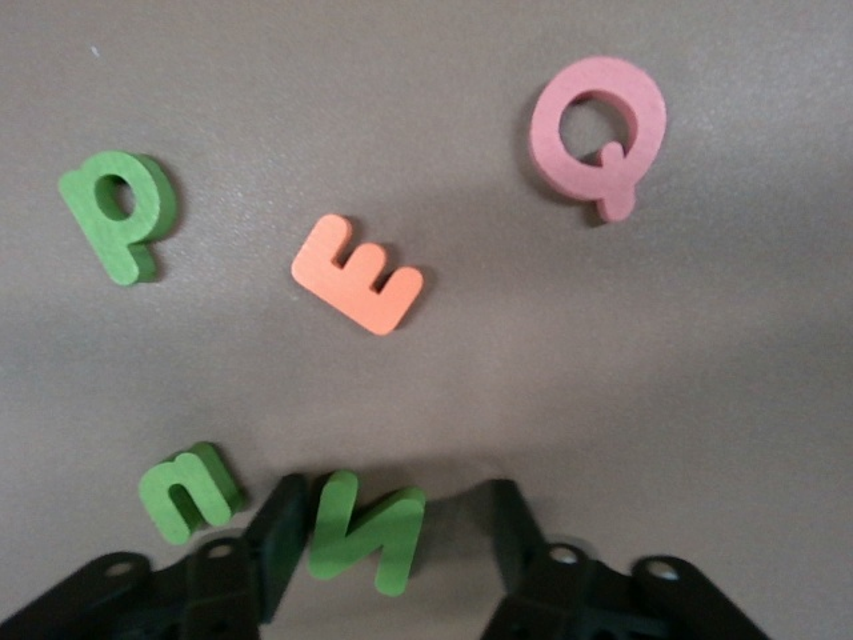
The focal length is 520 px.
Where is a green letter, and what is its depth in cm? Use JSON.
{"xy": [116, 234], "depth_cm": 13.5}
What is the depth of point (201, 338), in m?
0.147
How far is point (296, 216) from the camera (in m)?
0.140
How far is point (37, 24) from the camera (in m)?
0.134
